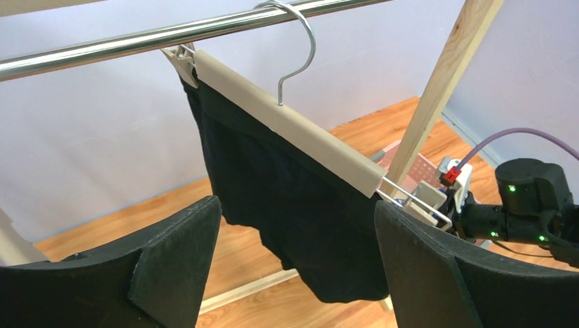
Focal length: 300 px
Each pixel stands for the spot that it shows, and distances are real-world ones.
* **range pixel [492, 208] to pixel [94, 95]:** 652 mm
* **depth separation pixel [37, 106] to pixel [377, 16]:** 181 mm
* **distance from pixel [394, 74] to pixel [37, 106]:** 775 mm
